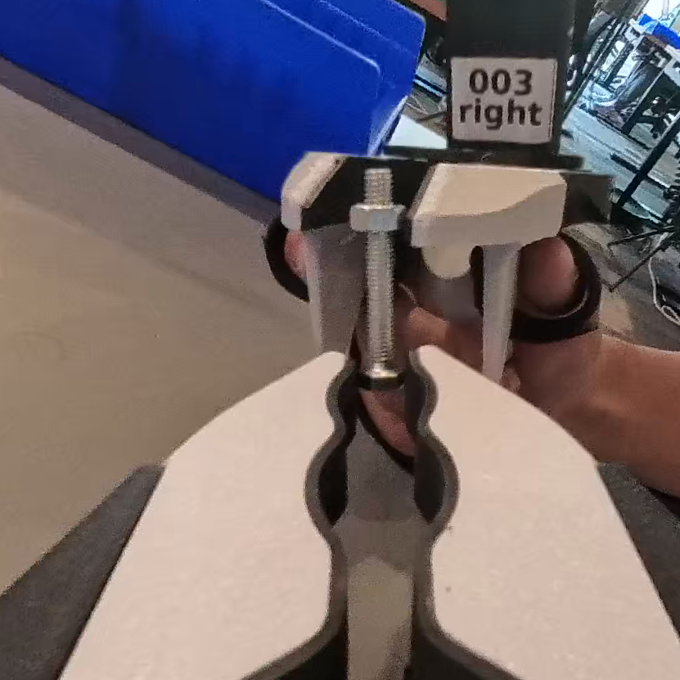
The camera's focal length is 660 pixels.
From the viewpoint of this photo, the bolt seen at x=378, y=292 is 13 centimetres away.
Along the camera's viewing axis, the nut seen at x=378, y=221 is 13 centimetres out.
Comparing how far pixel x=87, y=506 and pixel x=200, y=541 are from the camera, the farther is pixel x=87, y=506.
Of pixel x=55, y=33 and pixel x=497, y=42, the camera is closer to pixel x=497, y=42.
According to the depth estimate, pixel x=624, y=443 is 36 centimetres from the camera.
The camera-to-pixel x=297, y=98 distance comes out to 38 centimetres.
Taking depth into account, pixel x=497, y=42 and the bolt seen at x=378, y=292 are 16 centimetres apart.
